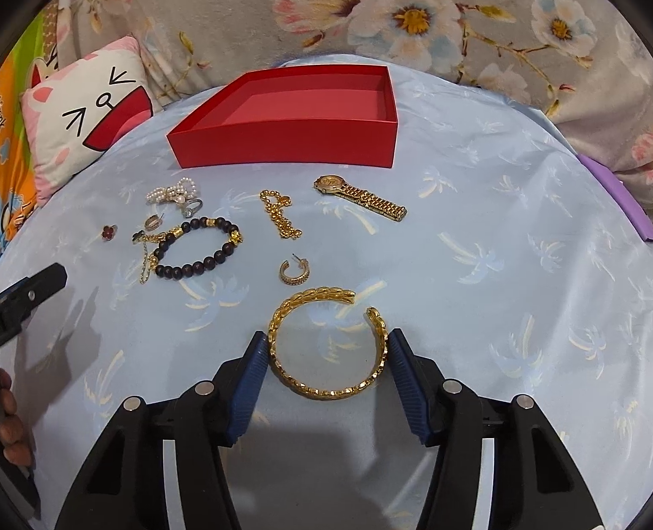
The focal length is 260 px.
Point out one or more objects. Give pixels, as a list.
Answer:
- gold cuff bangle [328, 343]

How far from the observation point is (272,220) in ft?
0.613

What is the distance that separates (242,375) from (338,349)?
5.5 centimetres

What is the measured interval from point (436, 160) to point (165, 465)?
331 millimetres

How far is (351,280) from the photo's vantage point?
15.0 centimetres

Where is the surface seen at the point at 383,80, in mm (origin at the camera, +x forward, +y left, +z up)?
(342, -92, 303)

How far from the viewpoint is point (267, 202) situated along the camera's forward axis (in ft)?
0.657

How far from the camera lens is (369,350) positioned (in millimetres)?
123

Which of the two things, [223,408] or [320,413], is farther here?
[320,413]

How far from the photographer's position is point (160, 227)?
192mm

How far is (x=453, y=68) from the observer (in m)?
0.366

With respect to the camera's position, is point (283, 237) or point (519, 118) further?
point (519, 118)

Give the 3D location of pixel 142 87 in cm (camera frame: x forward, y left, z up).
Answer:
(38.4, 42.9, 41.7)

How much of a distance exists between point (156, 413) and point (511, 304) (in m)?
0.186

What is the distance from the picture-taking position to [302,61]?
0.412m

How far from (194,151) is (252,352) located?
9.56 inches

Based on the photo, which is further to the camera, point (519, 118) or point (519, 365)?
point (519, 118)

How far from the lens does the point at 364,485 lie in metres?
0.080
